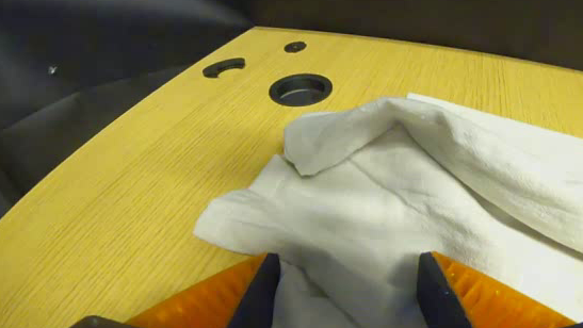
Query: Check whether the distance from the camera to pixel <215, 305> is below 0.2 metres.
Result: Yes.
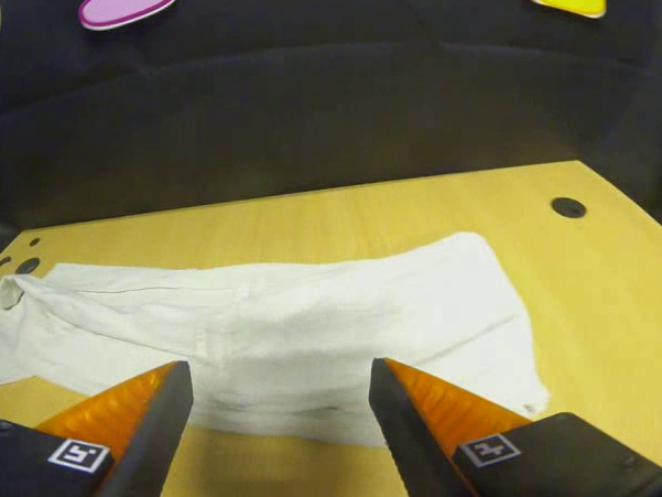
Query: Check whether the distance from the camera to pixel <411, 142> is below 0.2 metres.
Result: No.
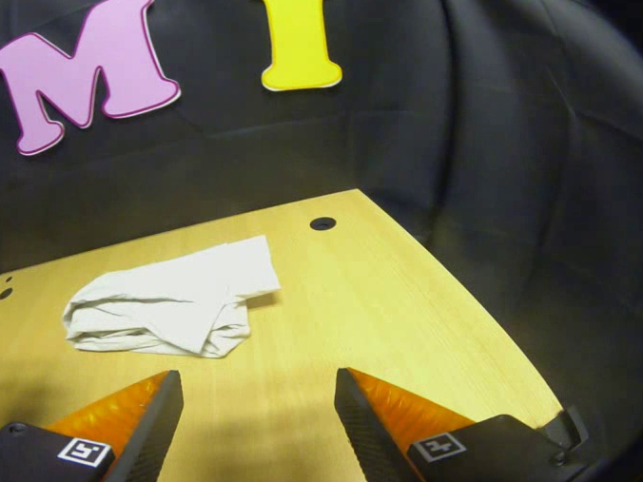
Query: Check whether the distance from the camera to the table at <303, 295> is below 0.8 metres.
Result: Yes.
